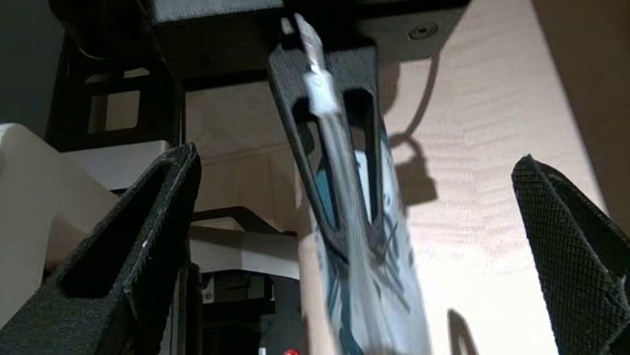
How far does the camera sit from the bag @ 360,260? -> ~6 inches
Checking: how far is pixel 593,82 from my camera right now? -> ~14 inches
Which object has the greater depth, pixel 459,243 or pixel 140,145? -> Pixel 140,145
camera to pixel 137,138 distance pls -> ~20 inches
